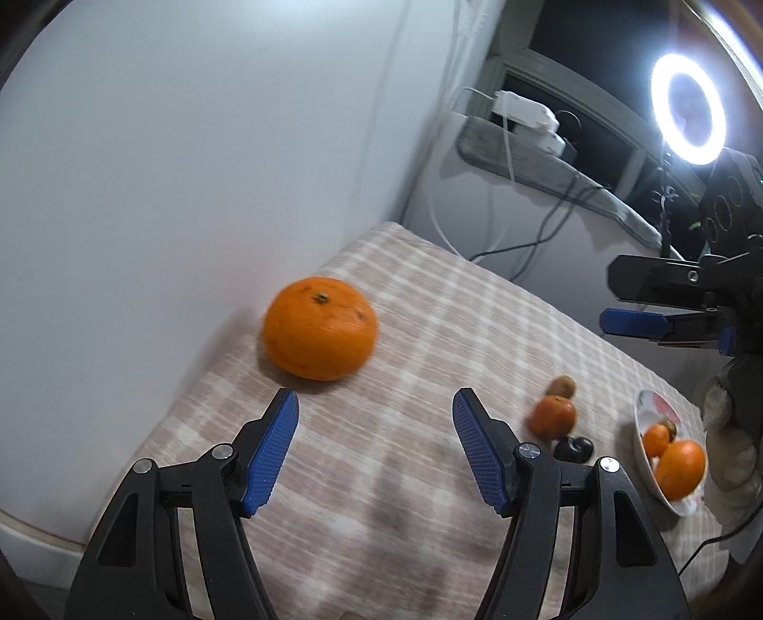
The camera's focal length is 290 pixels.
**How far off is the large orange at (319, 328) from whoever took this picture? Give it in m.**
0.161 m.

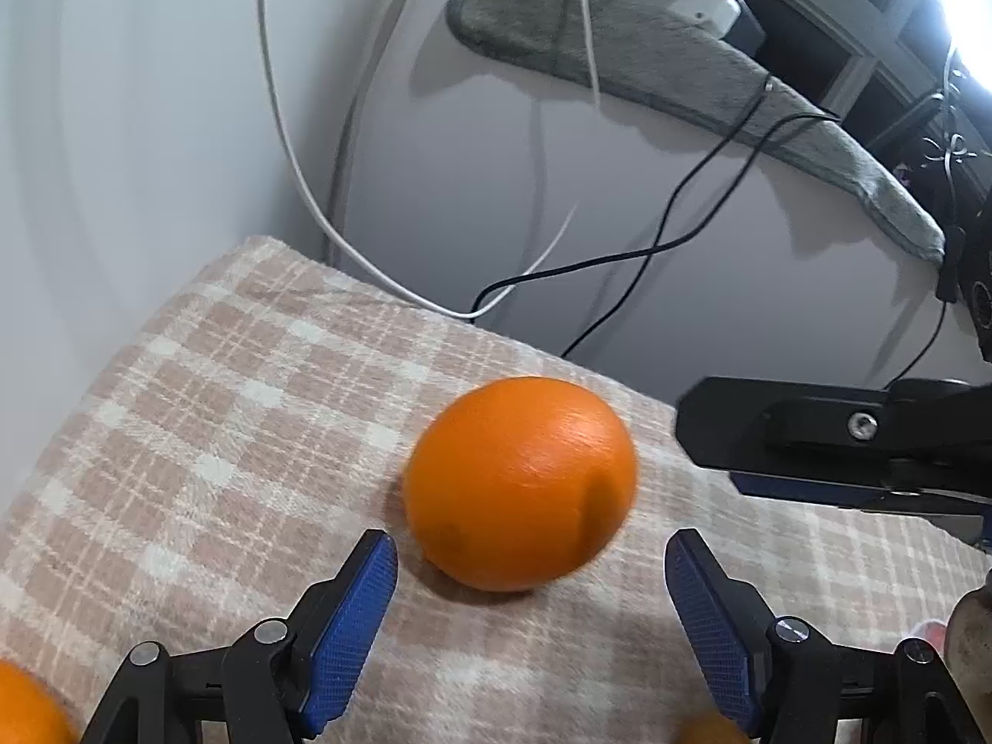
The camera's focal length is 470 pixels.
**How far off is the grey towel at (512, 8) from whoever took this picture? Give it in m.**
0.215 m.

